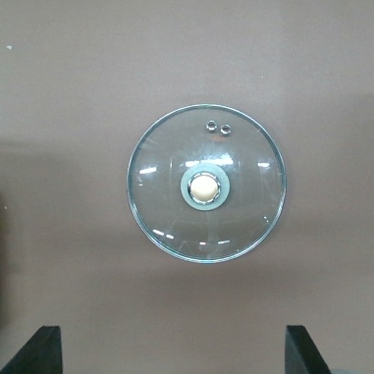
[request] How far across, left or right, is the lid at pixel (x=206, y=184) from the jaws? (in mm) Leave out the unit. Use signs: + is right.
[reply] 21
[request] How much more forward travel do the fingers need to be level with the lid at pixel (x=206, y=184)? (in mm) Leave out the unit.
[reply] 358
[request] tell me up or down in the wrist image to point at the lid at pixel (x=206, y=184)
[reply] up
